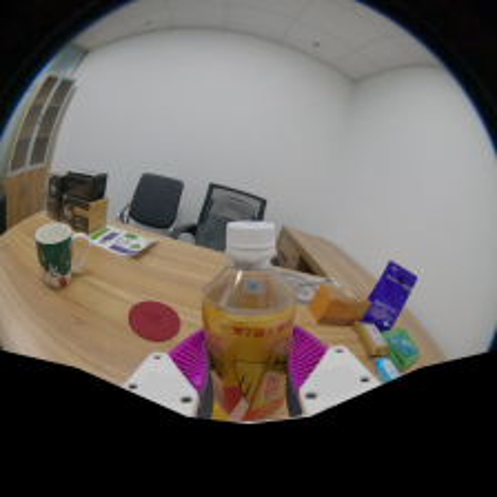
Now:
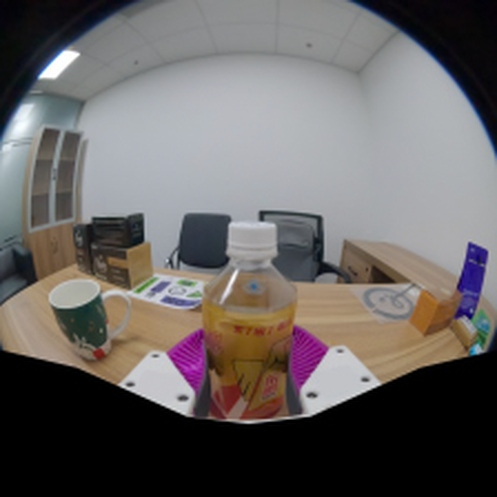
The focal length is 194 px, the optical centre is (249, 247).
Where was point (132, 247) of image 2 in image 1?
[94, 201]
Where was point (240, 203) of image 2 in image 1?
[196, 172]
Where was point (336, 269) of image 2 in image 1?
hidden
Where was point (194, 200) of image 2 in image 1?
[154, 161]
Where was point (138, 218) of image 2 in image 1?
[103, 177]
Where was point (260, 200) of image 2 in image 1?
[214, 174]
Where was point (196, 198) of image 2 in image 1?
[156, 160]
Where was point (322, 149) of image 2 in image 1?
[287, 141]
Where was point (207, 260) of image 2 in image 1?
[153, 220]
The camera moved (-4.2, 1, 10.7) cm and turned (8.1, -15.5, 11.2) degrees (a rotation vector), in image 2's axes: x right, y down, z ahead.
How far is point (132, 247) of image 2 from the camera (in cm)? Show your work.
In image 1: (94, 201)
Lens distortion: too large to triangulate
Depth by eye: about 37.7 cm
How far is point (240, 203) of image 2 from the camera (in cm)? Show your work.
In image 1: (196, 172)
Lens distortion: too large to triangulate
Depth by eye: about 150.6 cm
